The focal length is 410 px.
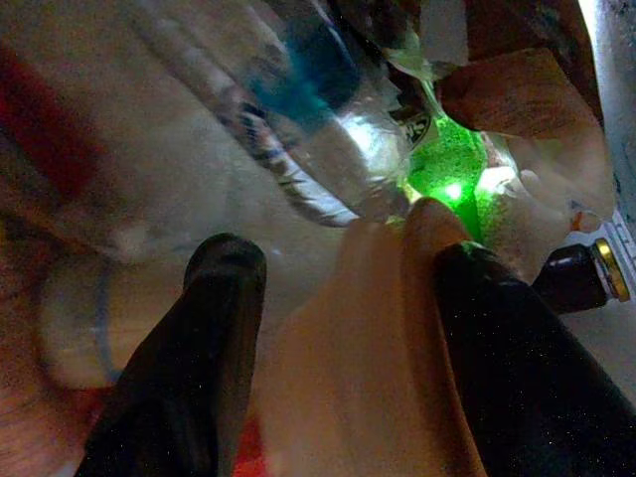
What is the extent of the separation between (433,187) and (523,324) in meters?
0.331

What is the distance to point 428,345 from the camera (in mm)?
89

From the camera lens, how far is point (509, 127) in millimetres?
269

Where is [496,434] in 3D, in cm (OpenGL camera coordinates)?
(2.9, -3.3, -6.6)

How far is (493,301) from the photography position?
7.0 cm

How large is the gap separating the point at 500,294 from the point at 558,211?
36.6 centimetres

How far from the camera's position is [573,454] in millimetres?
52

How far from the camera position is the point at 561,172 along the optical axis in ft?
1.085

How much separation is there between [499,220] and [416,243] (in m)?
0.304

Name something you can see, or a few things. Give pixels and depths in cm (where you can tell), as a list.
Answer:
- clear bottle (307, 110)
- pale packet (368, 368): 9.4 cm

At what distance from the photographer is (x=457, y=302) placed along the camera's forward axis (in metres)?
0.081

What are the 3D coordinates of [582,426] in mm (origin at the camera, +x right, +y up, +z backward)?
(34, -25, -53)

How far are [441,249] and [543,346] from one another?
1.48 inches

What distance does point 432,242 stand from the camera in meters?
0.098

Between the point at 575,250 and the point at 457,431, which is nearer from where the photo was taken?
the point at 457,431

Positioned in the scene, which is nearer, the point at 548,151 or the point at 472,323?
the point at 472,323

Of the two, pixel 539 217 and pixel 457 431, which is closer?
pixel 457 431

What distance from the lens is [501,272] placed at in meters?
0.079
